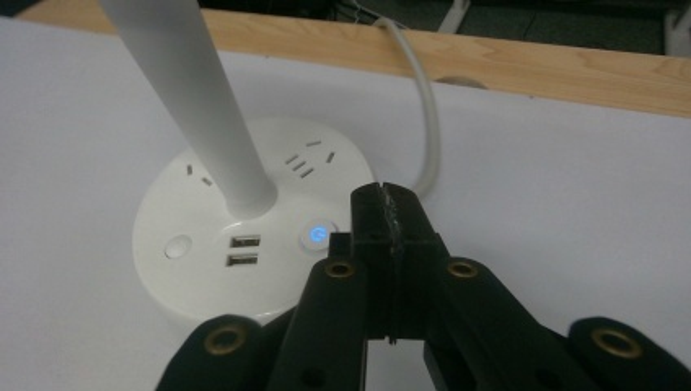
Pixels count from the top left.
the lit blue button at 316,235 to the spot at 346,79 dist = 154 millimetres
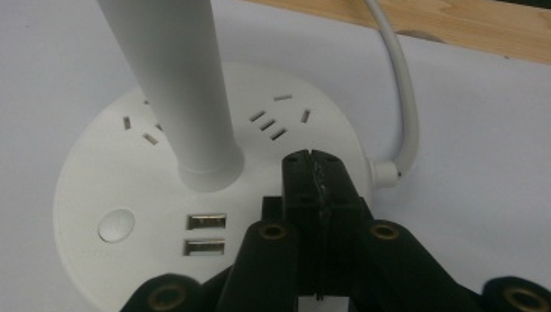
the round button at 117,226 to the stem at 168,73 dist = 61 millimetres
